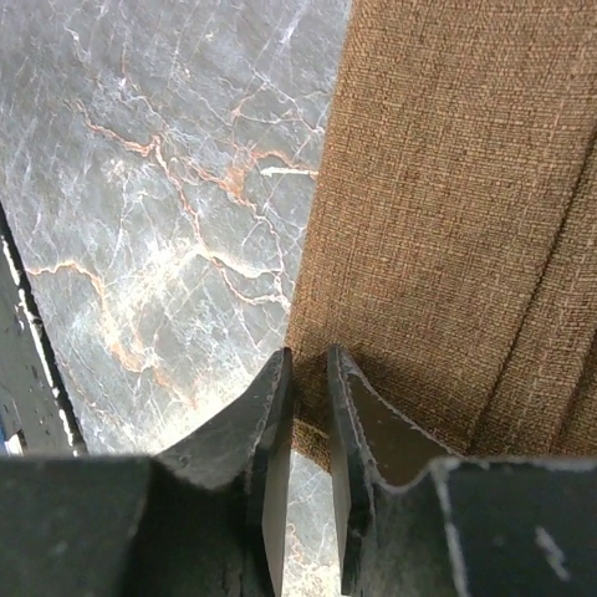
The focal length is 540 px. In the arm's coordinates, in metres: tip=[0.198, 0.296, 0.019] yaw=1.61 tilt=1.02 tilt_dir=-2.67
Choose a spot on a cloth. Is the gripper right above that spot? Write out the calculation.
Cloth: at (572, 280)
Spot straight below the gripper: (319, 359)
Offset right in the picture: about 0.066 m
Offset up in the picture: about 0.020 m
Picture right, in the arm's axes = (cos(yaw), sin(yaw)) = (cos(1.61), sin(1.61)) = (-0.039, 0.999)
Picture up, in the arm's axes = (-sin(yaw), cos(yaw)) = (-0.999, -0.039)
Move = offset right * picture right + offset up * picture up = 0.066 * (-0.039, 0.999) + 0.020 * (-0.999, -0.039) = (-0.023, 0.065) m
Goal = tip + move = (0.198, 0.296) + (-0.023, 0.065) = (0.175, 0.361) m
Length of the move = sqrt((-0.023)^2 + 0.065^2) = 0.069 m
Lined up (within 0.02 m)? 0.069 >= 0.02, so no
